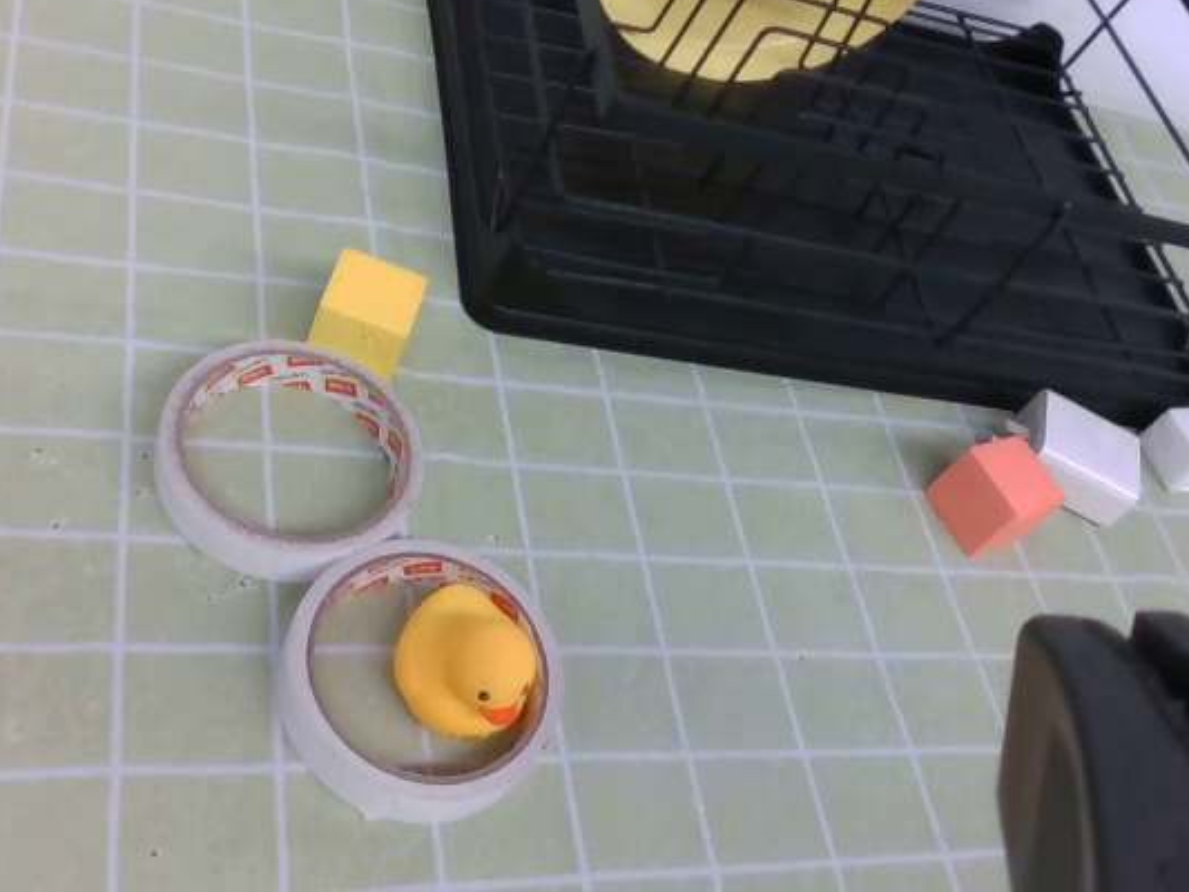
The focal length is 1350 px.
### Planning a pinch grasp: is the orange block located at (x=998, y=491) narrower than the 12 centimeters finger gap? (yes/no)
yes

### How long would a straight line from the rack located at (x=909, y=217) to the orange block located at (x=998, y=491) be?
20.4 centimeters

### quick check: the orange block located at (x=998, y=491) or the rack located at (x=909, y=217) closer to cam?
the orange block

